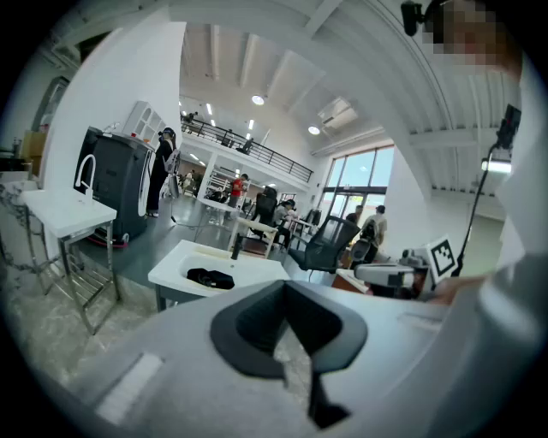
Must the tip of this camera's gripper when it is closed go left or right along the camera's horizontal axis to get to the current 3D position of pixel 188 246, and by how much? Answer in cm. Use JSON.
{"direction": "left", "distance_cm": 57.6}

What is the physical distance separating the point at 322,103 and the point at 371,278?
6.23 m

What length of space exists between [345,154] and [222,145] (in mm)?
5805

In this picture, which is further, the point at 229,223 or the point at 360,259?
the point at 229,223

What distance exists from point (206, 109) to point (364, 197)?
799.7 cm

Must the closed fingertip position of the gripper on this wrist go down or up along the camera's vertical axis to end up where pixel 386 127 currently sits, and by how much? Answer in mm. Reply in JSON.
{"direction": "up", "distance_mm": 2802}

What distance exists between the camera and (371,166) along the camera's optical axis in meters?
4.27

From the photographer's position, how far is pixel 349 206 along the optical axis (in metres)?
4.91

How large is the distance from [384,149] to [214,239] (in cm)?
614.3

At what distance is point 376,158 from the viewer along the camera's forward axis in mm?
4079

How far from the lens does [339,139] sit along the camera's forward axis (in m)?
5.10

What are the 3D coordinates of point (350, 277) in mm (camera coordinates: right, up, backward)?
(728, -626, -1166)

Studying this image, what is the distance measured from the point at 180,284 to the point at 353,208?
5484 mm

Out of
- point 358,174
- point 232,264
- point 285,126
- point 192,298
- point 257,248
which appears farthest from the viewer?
point 285,126

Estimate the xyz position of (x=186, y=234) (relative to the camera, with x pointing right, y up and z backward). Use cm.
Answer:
(-152.5, -28.8, -182.3)

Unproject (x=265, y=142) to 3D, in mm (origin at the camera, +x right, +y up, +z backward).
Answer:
(-757, 3779, -5952)

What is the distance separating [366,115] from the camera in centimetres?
346.6

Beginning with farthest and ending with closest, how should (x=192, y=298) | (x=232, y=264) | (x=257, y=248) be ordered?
(x=257, y=248) → (x=232, y=264) → (x=192, y=298)

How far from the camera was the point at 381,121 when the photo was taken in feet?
8.96

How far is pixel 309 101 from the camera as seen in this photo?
415.0 centimetres

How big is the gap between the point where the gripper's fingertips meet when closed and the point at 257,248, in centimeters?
125.3

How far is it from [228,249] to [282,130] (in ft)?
22.30

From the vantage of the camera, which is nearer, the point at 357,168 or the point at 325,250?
the point at 325,250

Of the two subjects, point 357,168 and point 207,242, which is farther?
point 357,168

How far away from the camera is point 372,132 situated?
3.51 metres

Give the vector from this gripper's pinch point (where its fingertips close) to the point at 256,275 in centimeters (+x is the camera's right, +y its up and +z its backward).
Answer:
(-16.4, -33.0, -69.3)

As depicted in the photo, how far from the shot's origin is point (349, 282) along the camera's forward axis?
113.0 centimetres
